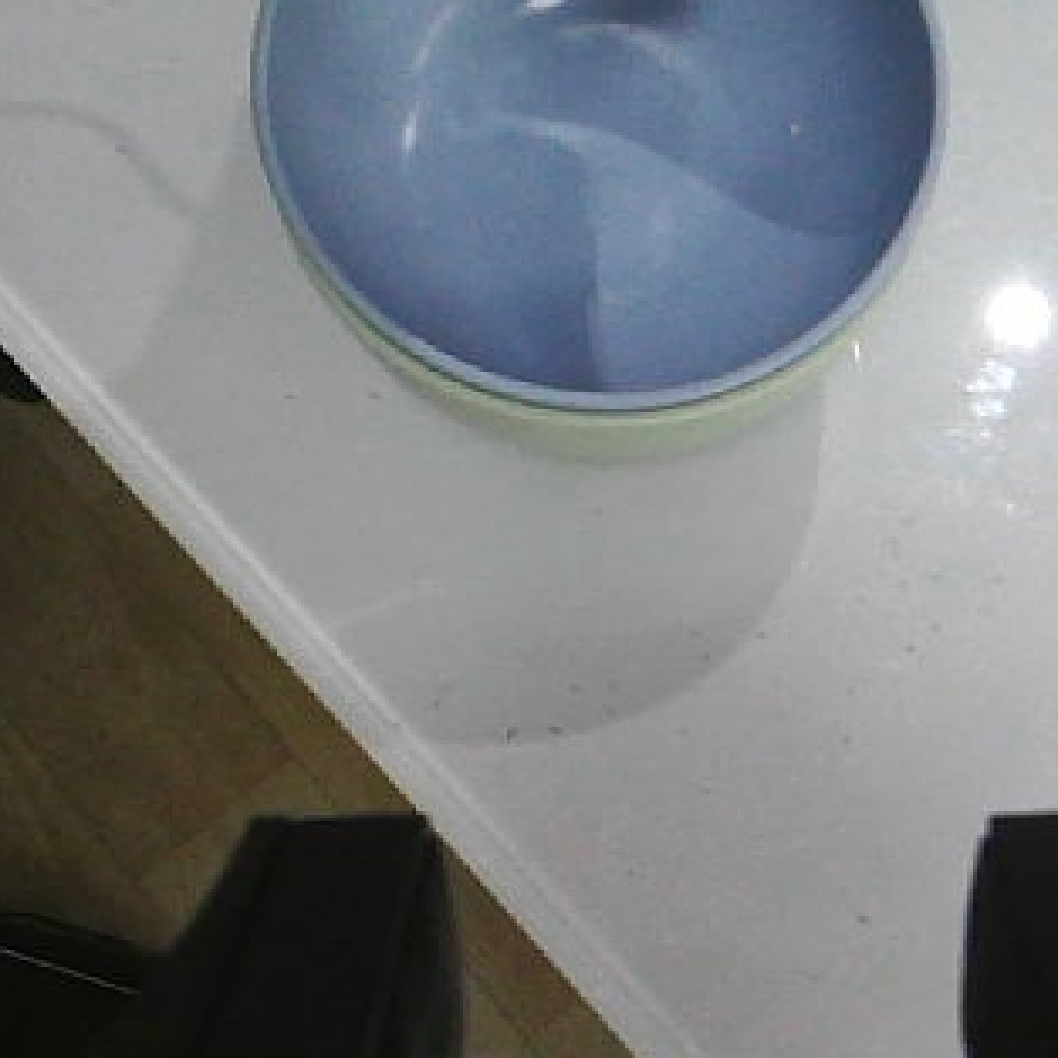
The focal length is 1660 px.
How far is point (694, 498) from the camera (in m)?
0.372
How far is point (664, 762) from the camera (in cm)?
34.7
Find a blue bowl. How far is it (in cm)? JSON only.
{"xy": [583, 194], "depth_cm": 38.0}
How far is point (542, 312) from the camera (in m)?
0.369
